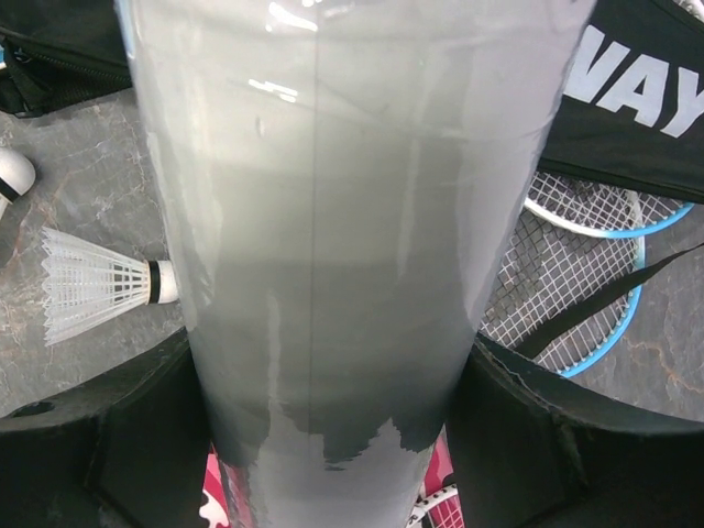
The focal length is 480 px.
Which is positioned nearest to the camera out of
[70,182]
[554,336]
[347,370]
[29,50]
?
[347,370]

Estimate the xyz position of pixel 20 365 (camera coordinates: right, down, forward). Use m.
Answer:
(-0.203, 0.062, 0.282)

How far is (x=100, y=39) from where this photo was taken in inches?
9.48

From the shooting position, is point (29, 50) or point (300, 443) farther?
point (29, 50)

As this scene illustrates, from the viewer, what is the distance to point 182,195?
67mm

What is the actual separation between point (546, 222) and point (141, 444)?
1.183ft

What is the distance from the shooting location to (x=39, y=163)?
0.268 meters

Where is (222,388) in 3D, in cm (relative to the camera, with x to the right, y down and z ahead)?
(-2.6, 2.5, 9.4)

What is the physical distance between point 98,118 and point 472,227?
0.277 m

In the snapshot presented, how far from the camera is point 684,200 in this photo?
1.247 feet

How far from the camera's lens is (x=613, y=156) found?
34.6 centimetres

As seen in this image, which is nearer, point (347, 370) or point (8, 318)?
point (347, 370)

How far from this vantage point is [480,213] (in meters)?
0.068

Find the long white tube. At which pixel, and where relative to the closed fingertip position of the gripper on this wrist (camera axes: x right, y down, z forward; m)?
(344, 198), offset (0.006, -0.025, -0.090)

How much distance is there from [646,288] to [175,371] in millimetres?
453

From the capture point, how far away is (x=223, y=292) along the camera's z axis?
0.241 ft

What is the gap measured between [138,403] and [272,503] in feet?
0.179

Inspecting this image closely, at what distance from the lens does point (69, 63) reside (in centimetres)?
23.6
